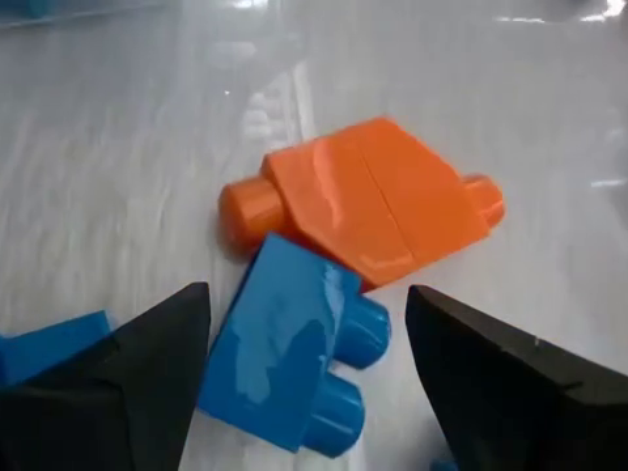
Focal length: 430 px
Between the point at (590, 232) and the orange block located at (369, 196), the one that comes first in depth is the orange block located at (369, 196).
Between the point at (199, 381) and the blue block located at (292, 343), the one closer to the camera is the point at (199, 381).
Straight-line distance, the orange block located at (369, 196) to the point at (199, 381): 10.1 cm.
